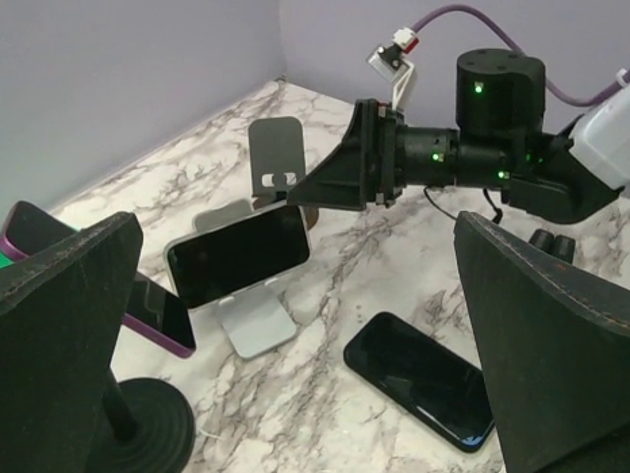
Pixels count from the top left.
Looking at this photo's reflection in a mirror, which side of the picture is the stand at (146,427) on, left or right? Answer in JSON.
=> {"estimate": "right"}
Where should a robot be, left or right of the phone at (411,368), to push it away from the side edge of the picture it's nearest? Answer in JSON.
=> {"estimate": "right"}
